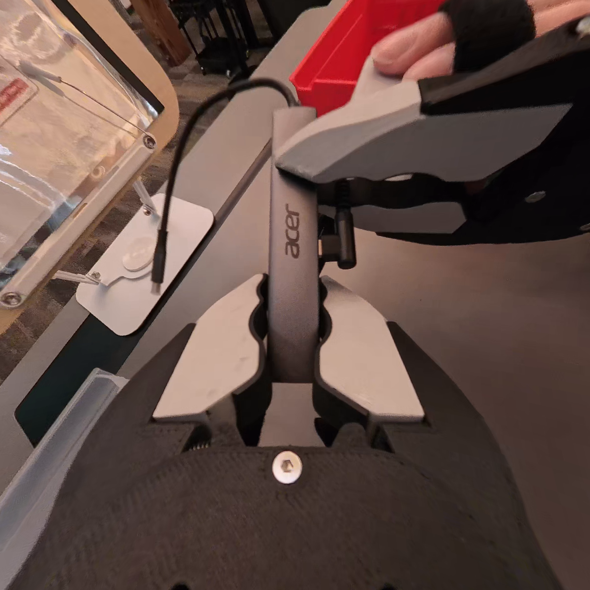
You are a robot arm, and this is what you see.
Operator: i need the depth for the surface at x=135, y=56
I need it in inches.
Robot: 9.6 inches.
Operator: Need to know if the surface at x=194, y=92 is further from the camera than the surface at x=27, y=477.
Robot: Yes.
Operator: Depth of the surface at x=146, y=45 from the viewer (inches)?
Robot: 107.1 inches.
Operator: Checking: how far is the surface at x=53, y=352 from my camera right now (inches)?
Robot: 14.6 inches.
